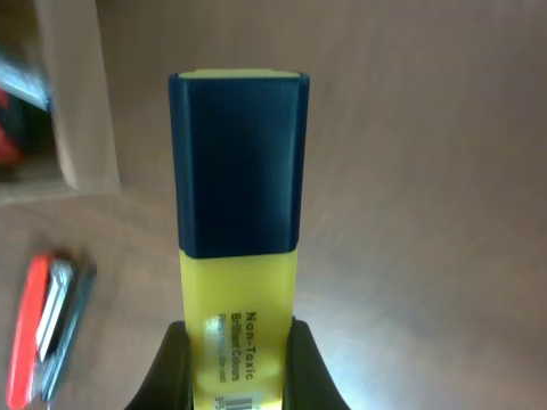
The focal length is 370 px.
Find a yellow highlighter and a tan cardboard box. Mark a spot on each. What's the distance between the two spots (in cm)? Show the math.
Yellow highlighter: at (238, 107), depth ~ 6.3 cm
Tan cardboard box: at (51, 29), depth ~ 26.0 cm
Offset across the image ~ 17.1 cm
Depth offset = 26.0 - 6.3 = 19.7 cm
Distance = sqrt(offset across the image**2 + depth offset**2) = sqrt(17.1**2 + 19.7**2) = 26.1 cm
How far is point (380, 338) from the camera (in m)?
0.297
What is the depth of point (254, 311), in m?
0.077
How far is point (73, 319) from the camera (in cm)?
25.7
